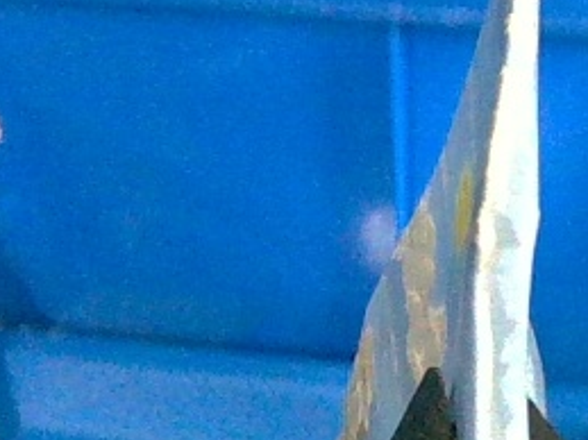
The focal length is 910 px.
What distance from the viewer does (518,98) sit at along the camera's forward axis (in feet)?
0.306

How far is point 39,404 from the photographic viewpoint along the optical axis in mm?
362

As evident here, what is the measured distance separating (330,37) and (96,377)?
6.96 inches

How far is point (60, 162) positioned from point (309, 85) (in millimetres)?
97

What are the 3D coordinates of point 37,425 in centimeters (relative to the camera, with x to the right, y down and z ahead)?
(-9.6, 7.7, 35.9)

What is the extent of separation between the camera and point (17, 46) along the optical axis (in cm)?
28.7

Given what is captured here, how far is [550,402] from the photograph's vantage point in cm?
30.6

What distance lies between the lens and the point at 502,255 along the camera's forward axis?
0.086 m

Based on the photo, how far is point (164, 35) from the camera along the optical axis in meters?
0.269

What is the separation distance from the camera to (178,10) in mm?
261

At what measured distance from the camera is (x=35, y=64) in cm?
29.0

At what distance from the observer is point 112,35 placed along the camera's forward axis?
0.274 m

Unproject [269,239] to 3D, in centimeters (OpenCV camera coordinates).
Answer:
(-0.8, 0.6, 30.4)

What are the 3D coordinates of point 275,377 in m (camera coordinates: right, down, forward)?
(-0.006, 0.057, 0.336)
